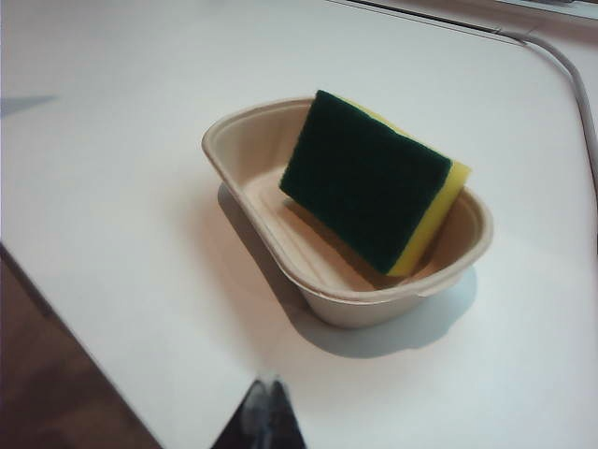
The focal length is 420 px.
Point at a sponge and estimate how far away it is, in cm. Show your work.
Location: (372, 182)
Endpoints: (336, 232), (396, 127)
Span in pixels = sqrt((396 - 336)^2 + (232 - 127)^2) = 121 px
Physical span: about 6.9 cm
Depth = focal length * physical span / span in pixels = 420 * 6.9 / 121 = 24.0 cm
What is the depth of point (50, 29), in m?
0.61
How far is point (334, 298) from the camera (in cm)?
19.0
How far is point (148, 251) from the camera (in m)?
0.27
